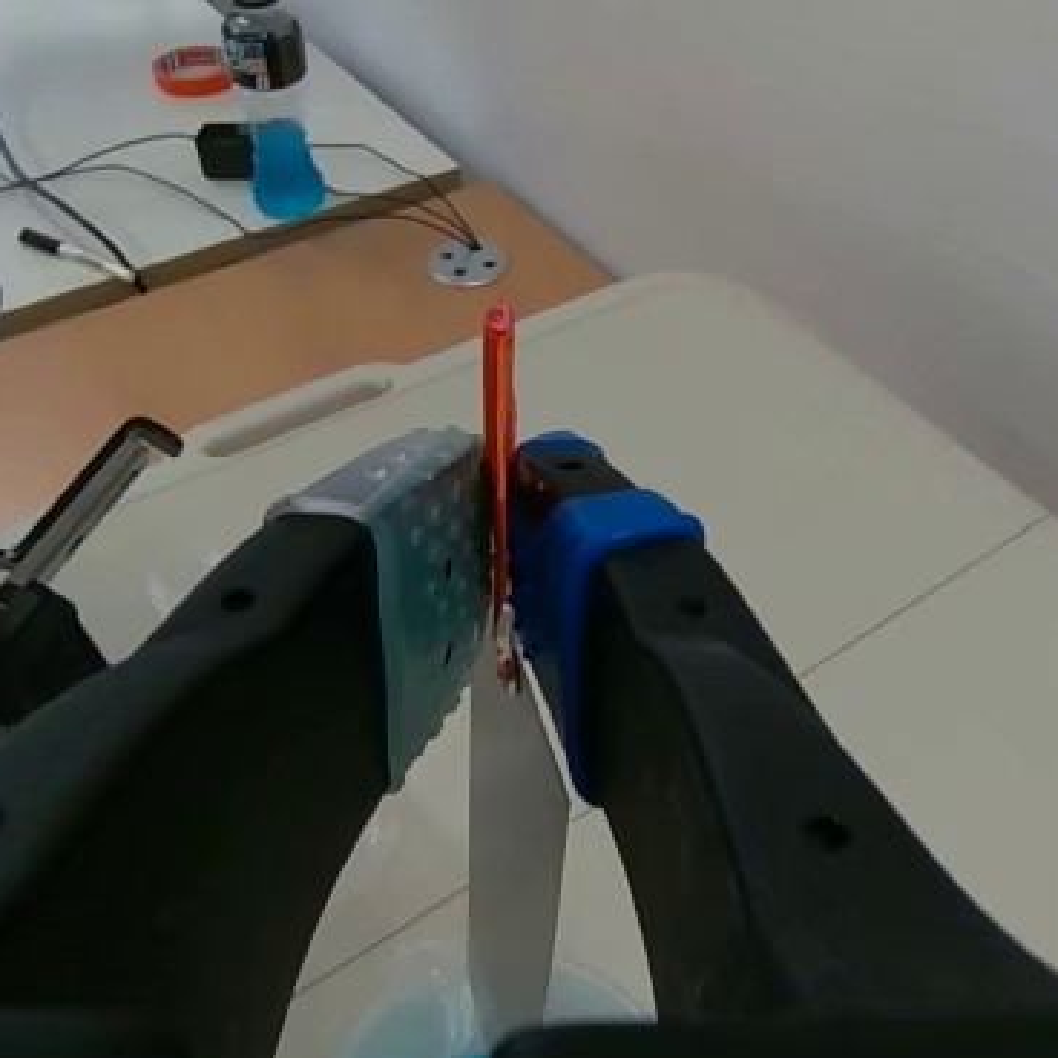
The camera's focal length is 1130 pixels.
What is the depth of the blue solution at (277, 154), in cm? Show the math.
Actual span: about 9.3 cm
Opposite edges: (266, 121), (297, 216)
Span in pixels = sqrt((297 - 266)^2 + (216 - 121)^2) = 100 px
Distance from the camera = focal length * actual span / span in pixels = 1130 * 9.3 / 100 = 105.1 cm
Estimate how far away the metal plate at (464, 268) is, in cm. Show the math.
Actual span: about 7.3 cm
Opposite edges: (429, 269), (506, 259)
Span in pixels = sqrt((506 - 429)^2 + (269 - 259)^2) = 78 px
Distance from the camera = focal length * actual span / span in pixels = 1130 * 7.3 / 78 = 105.8 cm
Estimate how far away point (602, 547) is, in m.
0.101
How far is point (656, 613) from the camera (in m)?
0.091
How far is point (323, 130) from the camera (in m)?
1.207
